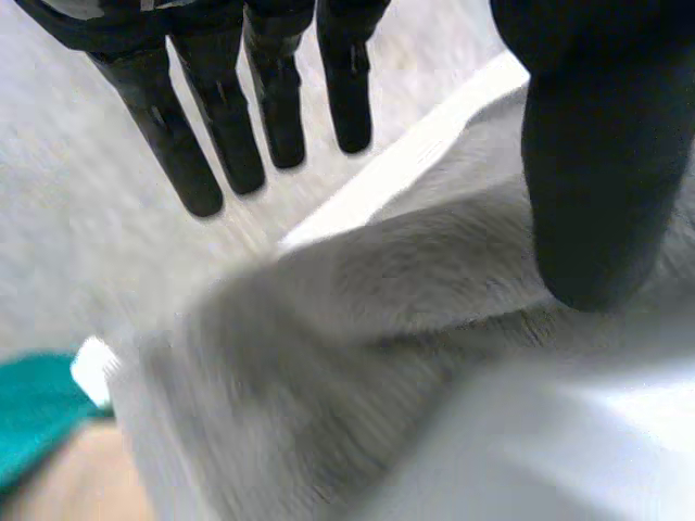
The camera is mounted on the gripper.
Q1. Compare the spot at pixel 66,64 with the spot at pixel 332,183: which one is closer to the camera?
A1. spot at pixel 66,64

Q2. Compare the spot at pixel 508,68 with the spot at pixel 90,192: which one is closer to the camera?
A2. spot at pixel 90,192

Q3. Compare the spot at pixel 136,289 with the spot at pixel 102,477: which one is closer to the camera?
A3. spot at pixel 102,477

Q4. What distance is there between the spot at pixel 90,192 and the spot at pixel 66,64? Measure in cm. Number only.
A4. 16.0

